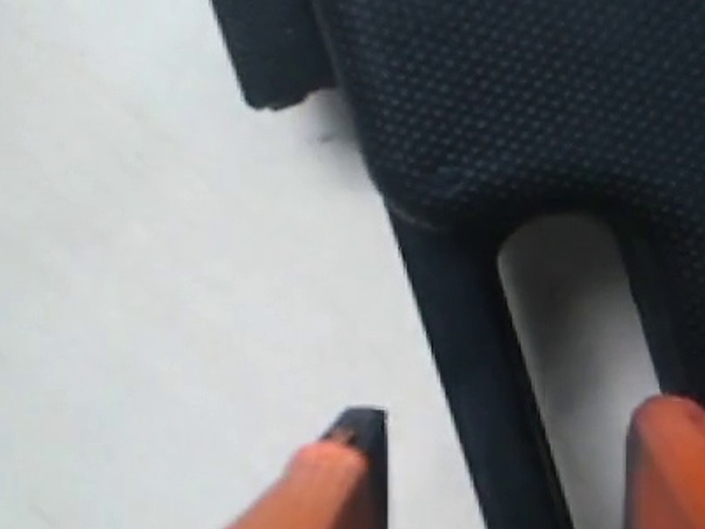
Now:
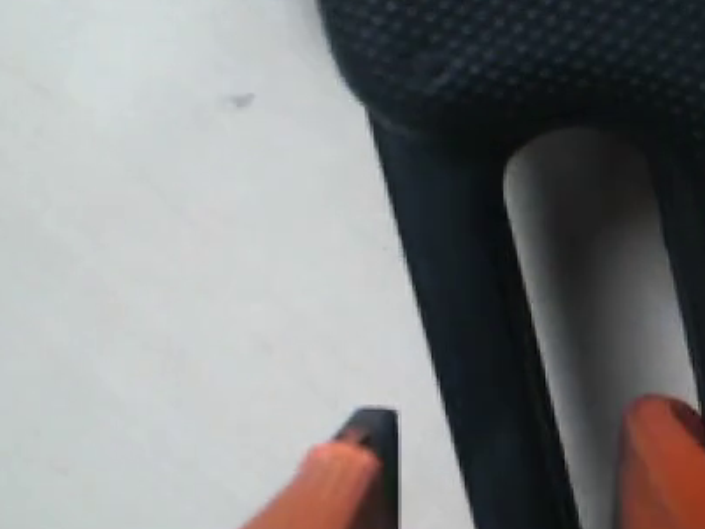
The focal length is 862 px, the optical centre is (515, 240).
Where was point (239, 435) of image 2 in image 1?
[282, 434]
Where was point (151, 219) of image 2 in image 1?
[224, 235]
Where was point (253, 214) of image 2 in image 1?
[317, 235]
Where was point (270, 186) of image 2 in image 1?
[335, 211]
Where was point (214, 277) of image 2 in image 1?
[275, 289]
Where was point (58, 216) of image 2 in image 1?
[138, 227]
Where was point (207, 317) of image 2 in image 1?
[265, 325]
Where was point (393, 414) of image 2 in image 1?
on the gripper
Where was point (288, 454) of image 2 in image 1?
hidden
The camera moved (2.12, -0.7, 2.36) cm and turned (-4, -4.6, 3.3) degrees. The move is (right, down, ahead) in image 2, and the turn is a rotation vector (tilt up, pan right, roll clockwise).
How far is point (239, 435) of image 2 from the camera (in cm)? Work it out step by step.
Same point in image 1: (282, 434)
Lens distortion: small
With the camera's turn undone = (282, 434) rotated by (4, 4.6, -3.3) degrees = (367, 379)
Parallax in x = 367 − 239 = 128 px
Pixels from centre = 367 − 515 = -148 px
Depth = (focal length × move right − pixels from centre × move ahead) / parallax = (862 × 2.12 − (-148) × 2.36) / 128 = (1827.44 − (-349.28)) / 128 = 2176.72 / 128 = 17.0 cm
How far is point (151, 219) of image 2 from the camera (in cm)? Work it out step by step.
Same point in image 1: (224, 235)
Lens distortion: small
With the camera's turn undone = (224, 235) rotated by (4, 4.6, -3.3) degrees = (297, 190)
Parallax in x = 297 − 151 = 146 px
Pixels from centre = 297 − 515 = -218 px
Depth = (focal length × move right − pixels from centre × move ahead) / parallax = (862 × 2.12 − (-218) × 2.36) / 146 = (1827.44 − (-514.48)) / 146 = 2341.92 / 146 = 16.0 cm
